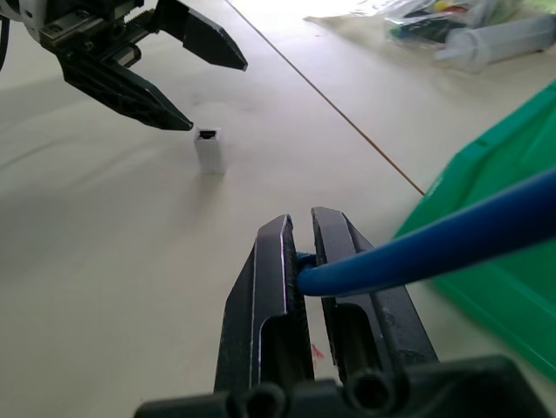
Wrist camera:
What depth would a depth sensor at the camera report for the point at <322, 273> (millimeters)?

It's 65 mm away.

What depth does the camera see the point at <466, 307> at (millimeters)?

209 mm or so.

How far away does the point at <24, 12> sit from the point where this was shot (millimeters)?

Roughly 191 mm from the viewpoint.

I'm wondering how far the point at <24, 12> is from the point at <322, 273>. (in millimeters)

Around 233 mm.

Tell me how much more distant the point at <305, 54> is than the point at <308, 120>. (in millimeters)

Approximately 87 mm.

The point at <120, 47> — depth (millimeters)?

Close to 221 mm.

What's the camera's distance to the point at <220, 142> (millimeters)?

I'd estimate 259 mm.

